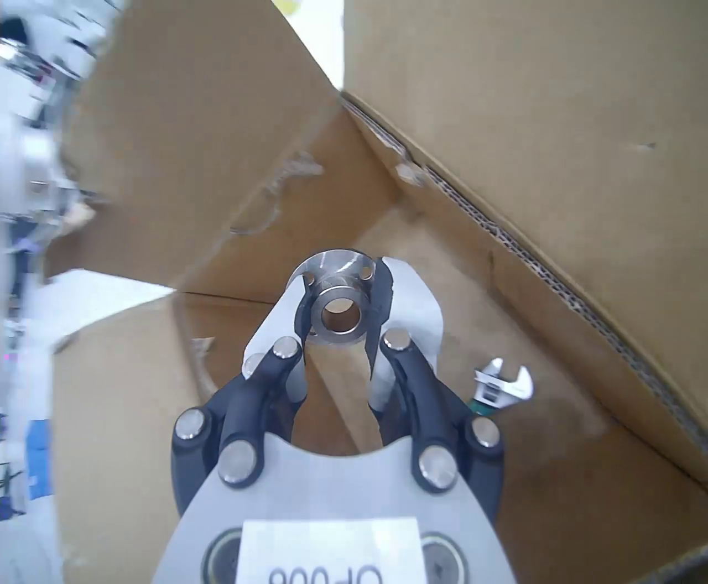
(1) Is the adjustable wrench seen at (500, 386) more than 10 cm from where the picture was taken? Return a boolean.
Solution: True
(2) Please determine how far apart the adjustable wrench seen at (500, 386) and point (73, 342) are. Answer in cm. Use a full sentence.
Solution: The adjustable wrench seen at (500, 386) and point (73, 342) sit about 39.6 cm from each other.
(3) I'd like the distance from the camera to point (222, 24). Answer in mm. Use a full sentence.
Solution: From the viewpoint of this photo, point (222, 24) is 134 mm away.
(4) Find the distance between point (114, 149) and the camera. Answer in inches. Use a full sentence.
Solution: From the viewpoint of this photo, point (114, 149) is 6.1 in away.
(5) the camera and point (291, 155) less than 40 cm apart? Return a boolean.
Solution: True
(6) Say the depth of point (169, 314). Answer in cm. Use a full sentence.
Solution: Point (169, 314) has a depth from the camera of 24.1 cm.
